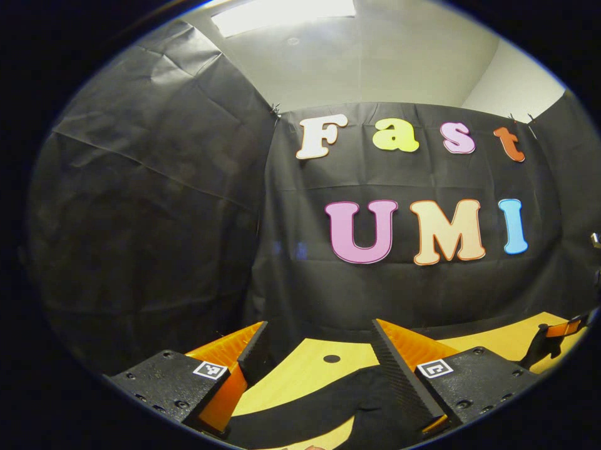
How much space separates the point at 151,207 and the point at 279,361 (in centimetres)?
96.6

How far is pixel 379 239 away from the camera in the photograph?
0.766 m

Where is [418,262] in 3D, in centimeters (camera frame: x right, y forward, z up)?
(46.6, 67.8, -16.9)

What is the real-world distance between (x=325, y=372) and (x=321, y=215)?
0.715 meters

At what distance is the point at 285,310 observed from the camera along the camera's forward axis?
0.887 metres

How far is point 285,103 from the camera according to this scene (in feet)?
7.291

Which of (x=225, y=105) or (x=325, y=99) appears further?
(x=325, y=99)

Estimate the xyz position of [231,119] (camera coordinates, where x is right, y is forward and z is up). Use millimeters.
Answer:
(-304, 695, 501)

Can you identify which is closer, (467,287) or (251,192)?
(467,287)

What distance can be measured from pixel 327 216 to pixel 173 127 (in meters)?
0.739

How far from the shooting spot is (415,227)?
27.91 inches

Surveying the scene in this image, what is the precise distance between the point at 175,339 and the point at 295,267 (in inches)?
25.14

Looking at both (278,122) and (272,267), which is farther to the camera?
(278,122)

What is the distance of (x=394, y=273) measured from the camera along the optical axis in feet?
2.332

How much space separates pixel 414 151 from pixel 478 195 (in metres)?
0.388

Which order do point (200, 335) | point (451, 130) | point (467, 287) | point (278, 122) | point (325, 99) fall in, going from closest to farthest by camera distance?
point (200, 335)
point (467, 287)
point (451, 130)
point (278, 122)
point (325, 99)

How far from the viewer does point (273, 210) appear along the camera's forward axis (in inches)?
40.62

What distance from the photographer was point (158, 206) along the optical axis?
1.399ft

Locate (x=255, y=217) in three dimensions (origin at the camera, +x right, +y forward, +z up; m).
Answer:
(-0.224, 0.958, 0.040)

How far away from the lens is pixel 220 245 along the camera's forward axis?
68.9 centimetres

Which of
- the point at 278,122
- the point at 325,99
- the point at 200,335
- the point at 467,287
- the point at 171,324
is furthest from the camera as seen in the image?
the point at 325,99

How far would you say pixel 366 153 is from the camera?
86.5cm

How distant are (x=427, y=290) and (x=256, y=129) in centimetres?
117.7
